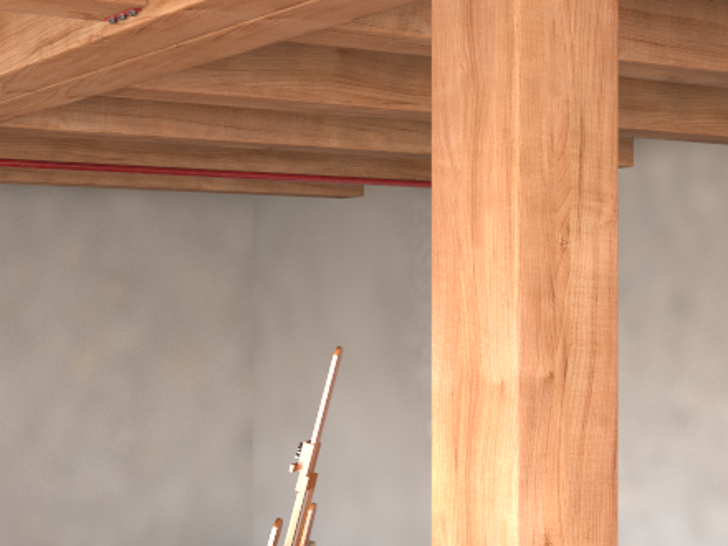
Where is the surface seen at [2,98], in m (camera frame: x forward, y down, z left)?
(5.81, -0.70, 1.45)

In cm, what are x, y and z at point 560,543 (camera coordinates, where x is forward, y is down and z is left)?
(317, 58, -41)

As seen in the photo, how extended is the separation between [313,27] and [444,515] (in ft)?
5.67

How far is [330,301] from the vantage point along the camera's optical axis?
1229cm

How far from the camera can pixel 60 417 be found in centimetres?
1219

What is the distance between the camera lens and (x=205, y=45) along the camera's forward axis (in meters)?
4.69

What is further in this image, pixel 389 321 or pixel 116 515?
pixel 116 515

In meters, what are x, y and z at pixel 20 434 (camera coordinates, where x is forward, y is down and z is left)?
(11.97, 1.34, 2.86)

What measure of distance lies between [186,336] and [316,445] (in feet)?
29.8

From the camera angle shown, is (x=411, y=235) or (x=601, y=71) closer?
(x=601, y=71)

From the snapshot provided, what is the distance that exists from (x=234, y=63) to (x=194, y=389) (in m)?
7.15

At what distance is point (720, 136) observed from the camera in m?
7.84

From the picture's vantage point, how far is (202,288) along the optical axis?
13006 mm

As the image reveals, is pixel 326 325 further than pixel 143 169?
Yes

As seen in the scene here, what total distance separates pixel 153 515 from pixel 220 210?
2.78 metres

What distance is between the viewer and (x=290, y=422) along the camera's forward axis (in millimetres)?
12769

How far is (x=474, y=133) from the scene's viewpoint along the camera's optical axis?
3231mm

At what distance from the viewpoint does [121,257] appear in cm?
1255

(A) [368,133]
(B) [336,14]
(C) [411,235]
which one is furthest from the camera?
(C) [411,235]

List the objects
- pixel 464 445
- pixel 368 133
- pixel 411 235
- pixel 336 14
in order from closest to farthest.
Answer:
pixel 464 445 → pixel 336 14 → pixel 368 133 → pixel 411 235

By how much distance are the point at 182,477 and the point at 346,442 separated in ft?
5.59

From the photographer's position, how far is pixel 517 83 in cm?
312

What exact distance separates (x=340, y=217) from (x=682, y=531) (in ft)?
13.9
